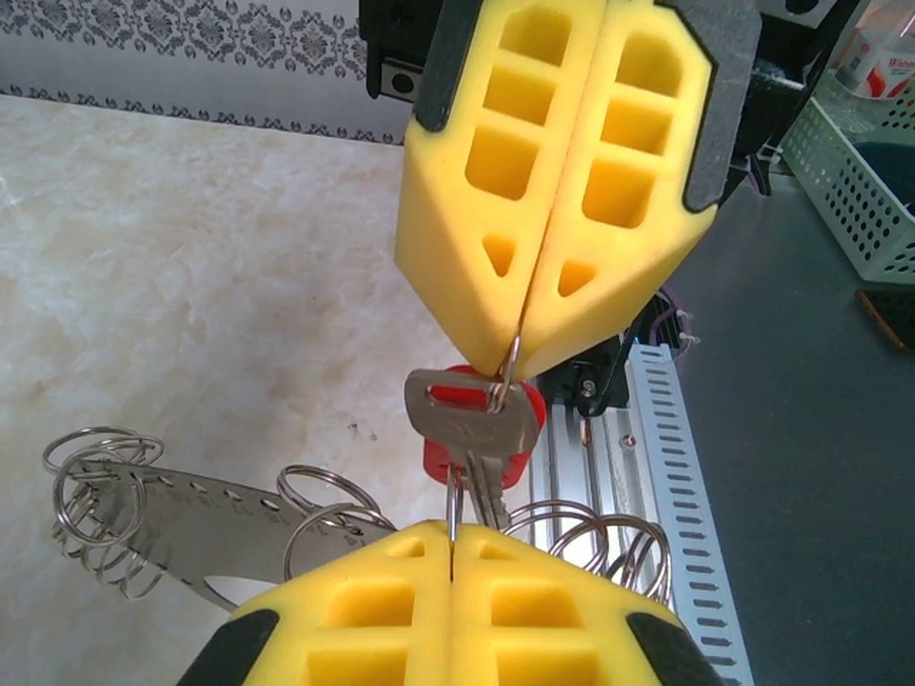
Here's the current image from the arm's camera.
Q1. If the image were flipped vertically, which would be further left, the perforated rail at column 672, row 472 or the silver key at column 472, row 416?
A1. the silver key

Q2. A vertical partition drawn in the image halfway between the silver key at column 472, row 416 and the perforated rail at column 672, row 472 splits the picture in two. Which part holds the perforated rail at column 672, row 472: right or left?
A2. right

